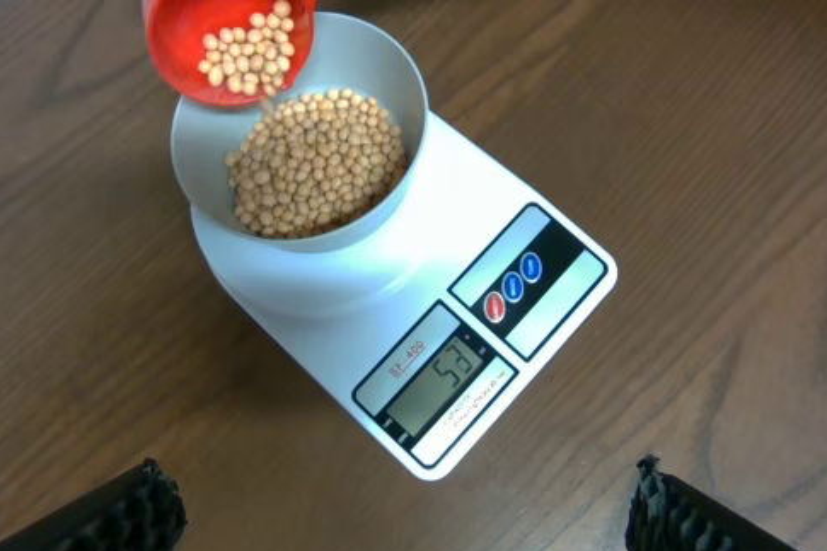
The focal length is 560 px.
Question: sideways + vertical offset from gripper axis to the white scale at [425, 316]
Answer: Right: 0.9 centimetres and down: 5.8 centimetres

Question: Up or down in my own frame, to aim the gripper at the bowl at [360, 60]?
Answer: Up

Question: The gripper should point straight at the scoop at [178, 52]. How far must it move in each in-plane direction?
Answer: Left: 9.0 centimetres and up: 6.7 centimetres

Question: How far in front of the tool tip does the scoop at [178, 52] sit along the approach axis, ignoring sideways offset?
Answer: 16.6 centimetres

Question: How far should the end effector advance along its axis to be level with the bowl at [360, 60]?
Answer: 23.4 centimetres

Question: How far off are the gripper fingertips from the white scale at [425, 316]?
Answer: 19.3 centimetres

